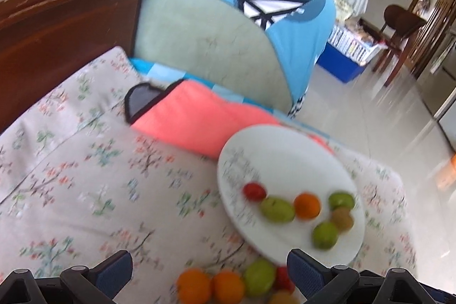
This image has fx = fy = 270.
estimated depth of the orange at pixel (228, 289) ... 0.20 m
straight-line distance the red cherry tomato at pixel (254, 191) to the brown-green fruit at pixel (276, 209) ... 0.03 m
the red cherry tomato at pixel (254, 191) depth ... 0.27 m
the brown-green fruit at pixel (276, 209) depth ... 0.26 m
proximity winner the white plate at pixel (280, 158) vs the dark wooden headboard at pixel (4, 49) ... the dark wooden headboard
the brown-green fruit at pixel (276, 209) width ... 0.04 m
